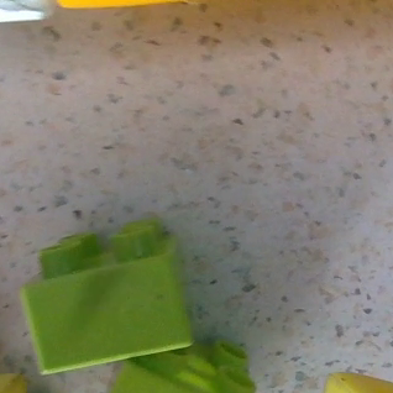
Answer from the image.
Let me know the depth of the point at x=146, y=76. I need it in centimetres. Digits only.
12.2
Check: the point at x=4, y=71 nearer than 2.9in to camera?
Nope.
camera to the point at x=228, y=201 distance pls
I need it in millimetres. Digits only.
125
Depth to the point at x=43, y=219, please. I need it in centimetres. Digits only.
12.4
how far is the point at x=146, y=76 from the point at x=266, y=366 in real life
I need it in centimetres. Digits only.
8.1
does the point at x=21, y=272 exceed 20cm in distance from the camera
Nope.
